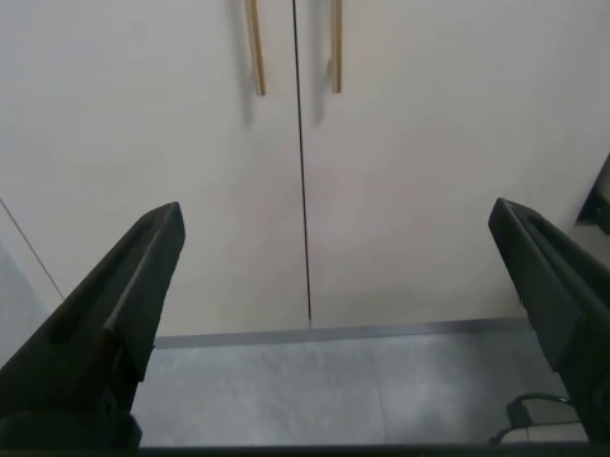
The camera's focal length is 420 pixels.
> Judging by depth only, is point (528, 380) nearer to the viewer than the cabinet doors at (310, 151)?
No.
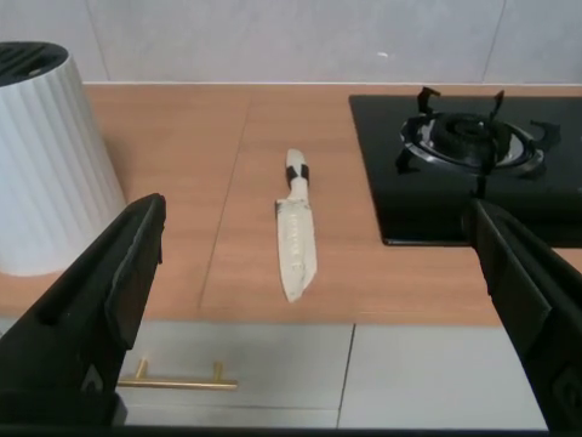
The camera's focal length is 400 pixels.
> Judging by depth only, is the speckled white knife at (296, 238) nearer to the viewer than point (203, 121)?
Yes.
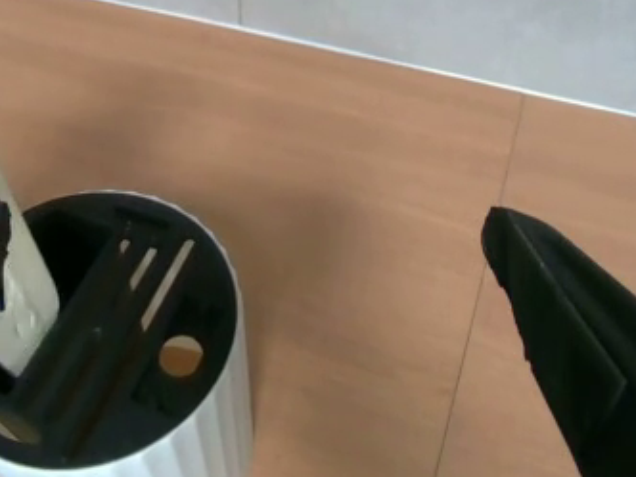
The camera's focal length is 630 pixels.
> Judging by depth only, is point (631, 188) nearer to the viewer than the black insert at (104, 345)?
No.
